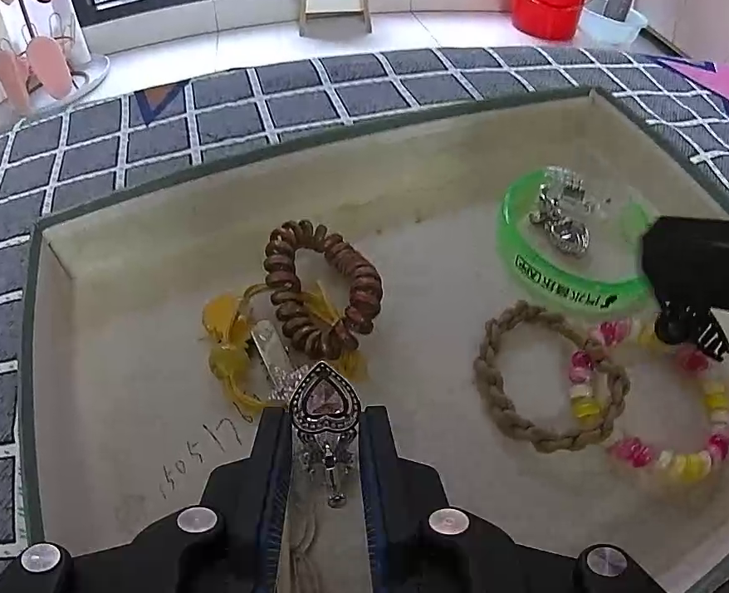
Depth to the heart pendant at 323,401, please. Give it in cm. 13.3 cm.
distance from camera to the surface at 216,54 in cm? 152.2 cm.
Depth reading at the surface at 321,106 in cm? 28.4 cm.
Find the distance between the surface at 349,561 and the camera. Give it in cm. 13.4 cm.
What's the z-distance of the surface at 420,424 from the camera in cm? 16.1 cm.
